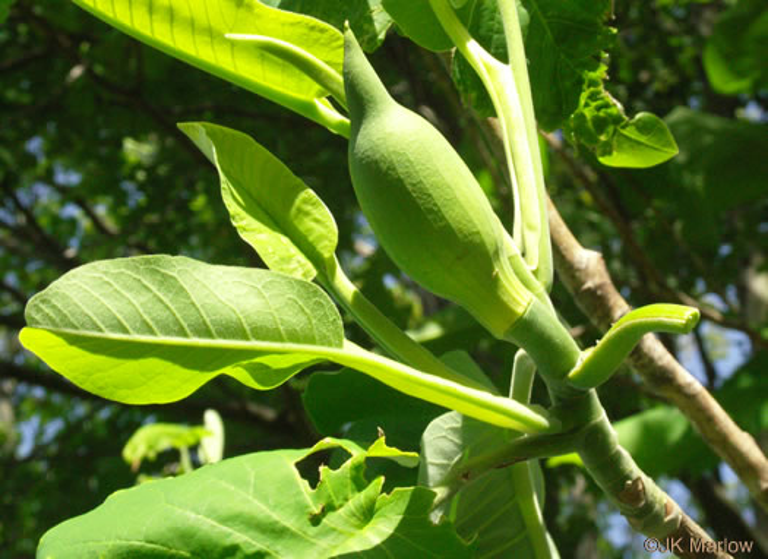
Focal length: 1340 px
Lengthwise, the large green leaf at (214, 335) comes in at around 14 centimeters.
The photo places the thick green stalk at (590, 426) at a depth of 35 centimeters.
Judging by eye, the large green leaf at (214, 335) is 35 centimeters from the camera.
